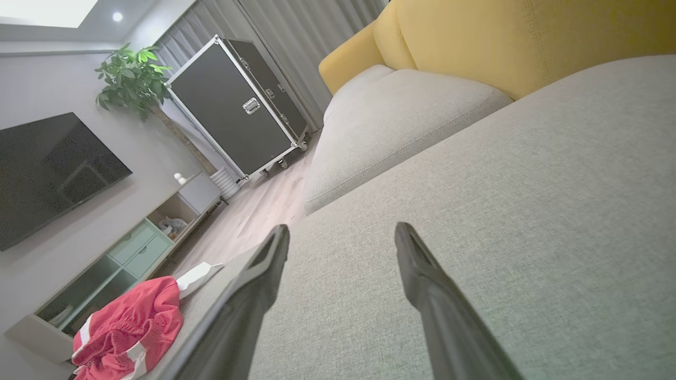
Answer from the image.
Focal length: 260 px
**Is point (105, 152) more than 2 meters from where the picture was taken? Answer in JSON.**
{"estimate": true}

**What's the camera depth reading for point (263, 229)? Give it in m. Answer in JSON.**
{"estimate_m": 1.8}

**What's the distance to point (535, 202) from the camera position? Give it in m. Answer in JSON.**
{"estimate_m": 0.2}

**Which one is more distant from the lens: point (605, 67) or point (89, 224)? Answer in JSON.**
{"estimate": "point (89, 224)"}

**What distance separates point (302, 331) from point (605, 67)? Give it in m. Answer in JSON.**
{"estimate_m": 0.5}

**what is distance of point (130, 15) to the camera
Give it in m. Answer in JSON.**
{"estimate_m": 2.9}

